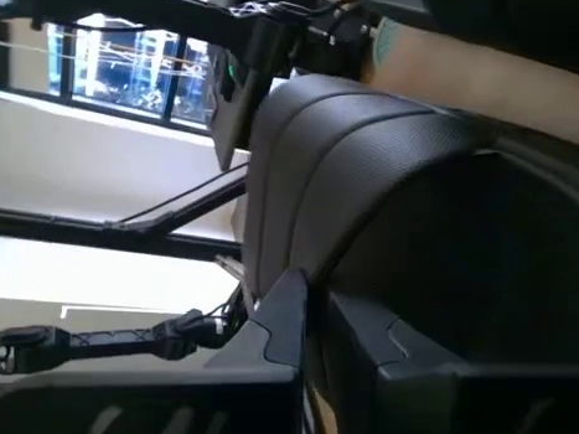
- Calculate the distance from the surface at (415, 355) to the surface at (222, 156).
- ~38.2 inches.
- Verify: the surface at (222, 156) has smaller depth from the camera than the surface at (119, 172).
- Yes.
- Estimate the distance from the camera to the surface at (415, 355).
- ~2.5 inches.
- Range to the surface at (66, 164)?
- ~126.6 inches.
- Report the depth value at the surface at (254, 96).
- ~37.1 inches.
